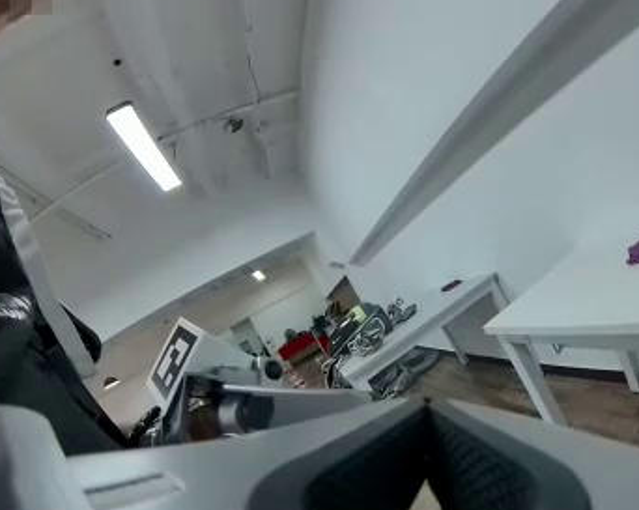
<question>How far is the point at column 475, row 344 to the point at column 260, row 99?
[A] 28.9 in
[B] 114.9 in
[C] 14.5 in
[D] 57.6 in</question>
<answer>B</answer>
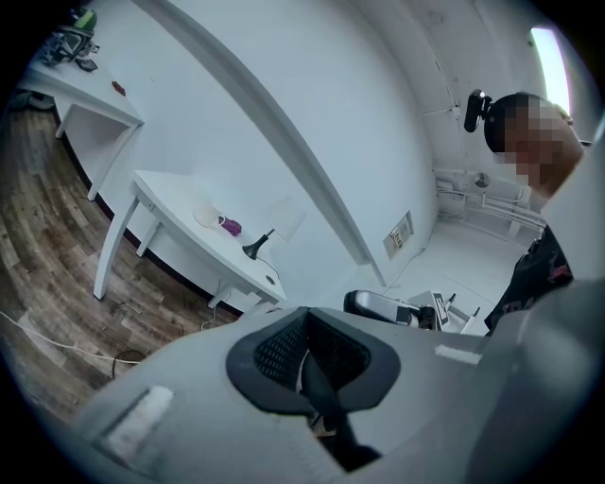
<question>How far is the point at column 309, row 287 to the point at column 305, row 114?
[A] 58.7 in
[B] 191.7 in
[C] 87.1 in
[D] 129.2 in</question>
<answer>A</answer>
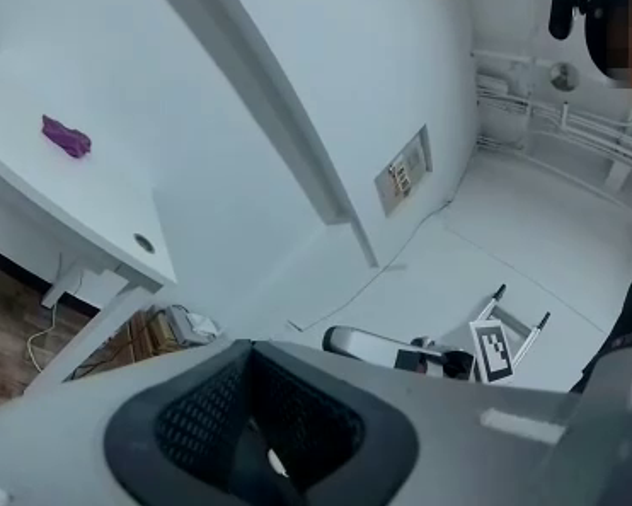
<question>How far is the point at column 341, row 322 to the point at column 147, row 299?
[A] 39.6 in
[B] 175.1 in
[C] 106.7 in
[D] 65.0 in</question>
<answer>D</answer>
